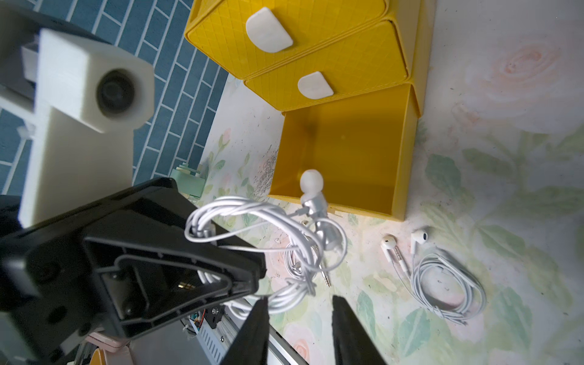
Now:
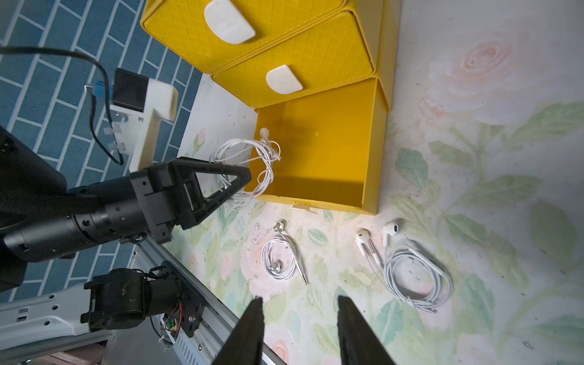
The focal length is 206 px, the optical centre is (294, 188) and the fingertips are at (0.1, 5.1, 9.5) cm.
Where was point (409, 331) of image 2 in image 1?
[436, 341]
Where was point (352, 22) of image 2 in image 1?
[391, 31]
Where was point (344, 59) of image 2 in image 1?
[379, 66]
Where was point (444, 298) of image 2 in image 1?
[476, 311]
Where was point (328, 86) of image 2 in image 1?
[360, 91]
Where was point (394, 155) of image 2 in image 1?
[425, 161]
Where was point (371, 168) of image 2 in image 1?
[401, 176]
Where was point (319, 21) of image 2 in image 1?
[357, 30]
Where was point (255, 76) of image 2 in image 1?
[286, 82]
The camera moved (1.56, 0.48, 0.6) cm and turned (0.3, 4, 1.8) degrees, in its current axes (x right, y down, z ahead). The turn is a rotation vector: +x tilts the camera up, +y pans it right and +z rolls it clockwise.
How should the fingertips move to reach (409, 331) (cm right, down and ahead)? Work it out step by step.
Same point in image 1: (436, 341)
Lens distortion: small, but non-square pixels can throw off triangulation
Estimated depth ≈ 21.1 cm
Right of the camera ≈ 11.8 cm
Down from the camera ≈ 13.7 cm
From the fingertips = (right, down, depth) - fingertips = (11.8, 13.7, 21.1) - (0.1, 5.1, 9.5) = (11.7, 8.6, 11.6) cm
Is that point where the fingertips would close? no
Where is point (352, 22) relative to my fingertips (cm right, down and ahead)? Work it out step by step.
Same point in image 1: (391, 31)
Lens distortion: small
With the camera's turn undone = (391, 31) rotated by (-0.3, -4, -1.8) degrees = (369, 35)
Parallax in x = 369 - 352 = 17 px
Pixels from centre = 369 - 294 = 75 px
Depth = (focal length × move right - pixels from centre × move ahead) / parallax = (206 × 1.56 - 75 × 0.6) / 17 = (321.36 - 45) / 17 = 276.36 / 17 = 16.3 cm
Right of the camera ≈ 4.6 cm
Down from the camera ≈ -12.4 cm
From the fingertips = (right, down, depth) - fingertips = (4.6, -12.4, 16.3) - (0.1, 5.1, 9.5) = (4.5, -17.5, 6.8) cm
Is that point where the fingertips would close? no
